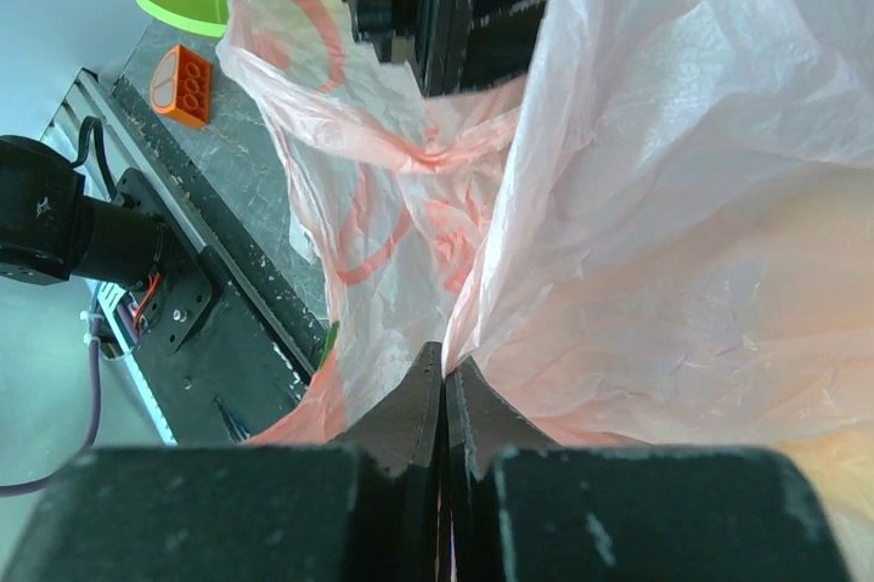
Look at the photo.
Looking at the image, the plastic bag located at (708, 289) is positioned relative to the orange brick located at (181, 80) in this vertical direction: down.
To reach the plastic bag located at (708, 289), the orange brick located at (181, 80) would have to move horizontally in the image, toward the right.
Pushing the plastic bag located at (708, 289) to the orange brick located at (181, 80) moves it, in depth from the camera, farther
